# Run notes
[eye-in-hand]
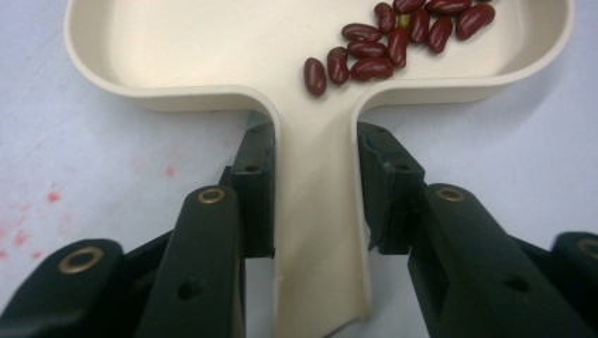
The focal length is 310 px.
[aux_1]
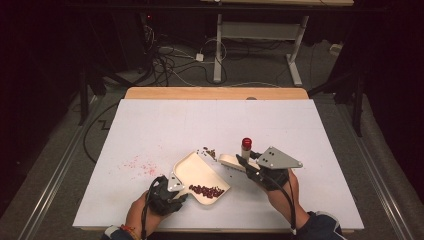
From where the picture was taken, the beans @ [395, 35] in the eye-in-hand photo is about 102 mm away.
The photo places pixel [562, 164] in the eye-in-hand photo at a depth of 105 mm.
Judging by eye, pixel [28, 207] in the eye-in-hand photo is 114 mm from the camera.
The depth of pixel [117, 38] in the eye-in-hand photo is 110 mm.
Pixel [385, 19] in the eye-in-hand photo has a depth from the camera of 106 mm.
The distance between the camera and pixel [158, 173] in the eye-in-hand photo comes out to 113 mm.
